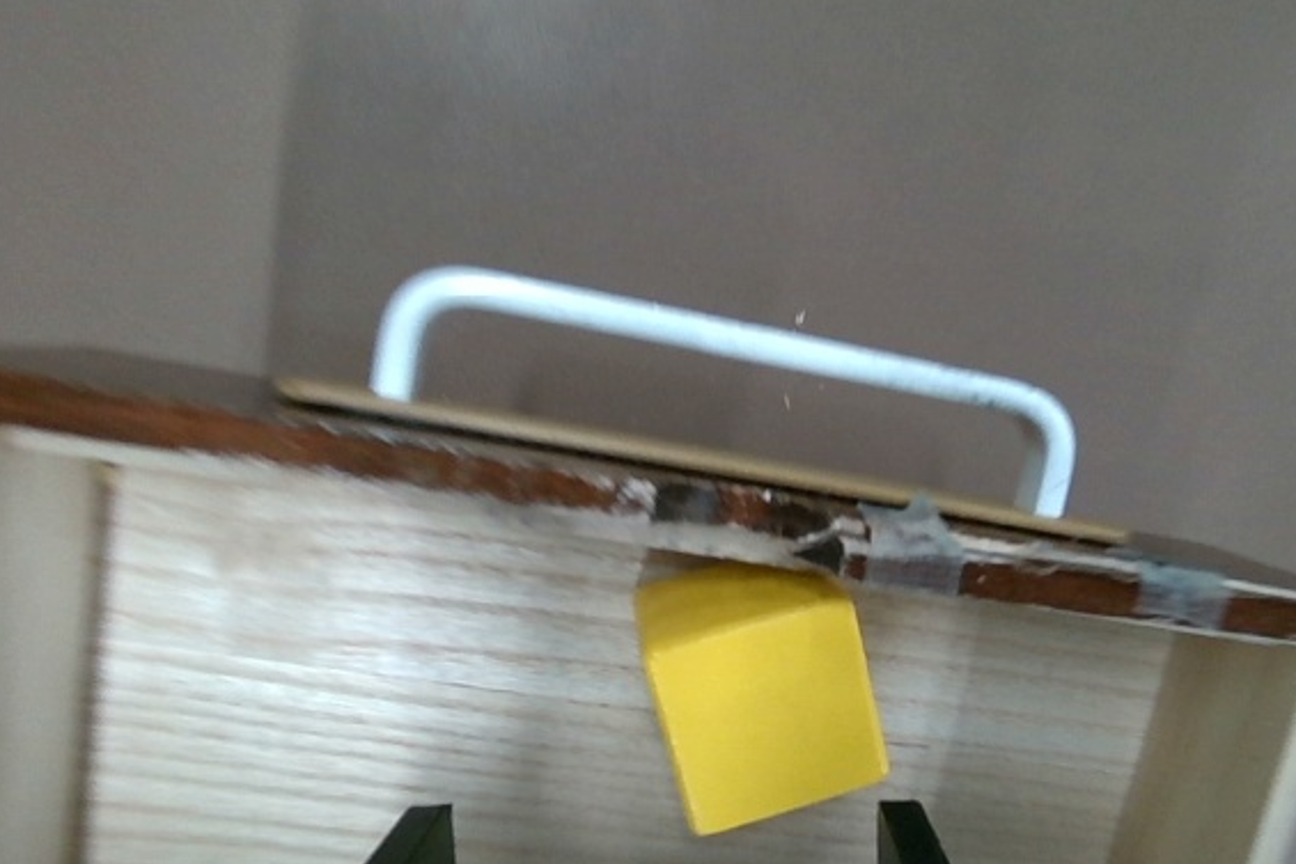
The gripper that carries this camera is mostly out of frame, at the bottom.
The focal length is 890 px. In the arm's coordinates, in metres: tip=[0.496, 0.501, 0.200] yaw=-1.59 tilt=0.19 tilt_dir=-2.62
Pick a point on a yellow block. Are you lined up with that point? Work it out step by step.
Yellow block: pixel (753, 649)
Going straight down, the gripper lands at: (661, 755)
Offset right in the image ≈ 0.020 m
Offset up in the image ≈ 0.023 m
Image right, in the arm's axes = (cos(yaw), sin(yaw)) = (cos(-1.59), sin(-1.59)) = (-0.019, -1.000)
Image up, in the arm's axes = (-sin(yaw), cos(yaw)) = (1.000, -0.019)
Move = offset right * image right + offset up * image up = 0.020 * (-0.019, -1.000) + 0.023 * (1.000, -0.019) = (0.023, -0.020) m
Goal = tip + move = (0.496, 0.501) + (0.023, -0.020) = (0.519, 0.481) m
Distance to move = sqrt(0.023^2 + (-0.020)^2) = 0.030 m
Lined up (within 0.02 m)? 0.030 >= 0.02, so no
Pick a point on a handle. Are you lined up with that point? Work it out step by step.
Handle: pixel (453, 287)
Going straight down, the gripper lands at: (661, 755)
Offset right in the image ≈ -0.040 m
Offset up in the image ≈ 0.097 m
Image right, in the arm's axes = (cos(yaw), sin(yaw)) = (cos(-1.59), sin(-1.59)) = (-0.019, -1.000)
Image up, in the arm's axes = (-sin(yaw), cos(yaw)) = (1.000, -0.019)
Move = offset right * image right + offset up * image up = -0.040 * (-0.019, -1.000) + 0.097 * (1.000, -0.019) = (0.098, 0.038) m
Goal = tip + move = (0.496, 0.501) + (0.098, 0.038) = (0.594, 0.539) m
Distance to move = sqrt(0.098^2 + 0.038^2) = 0.105 m
Lined up (within 0.02 m)? 0.105 >= 0.02, so no
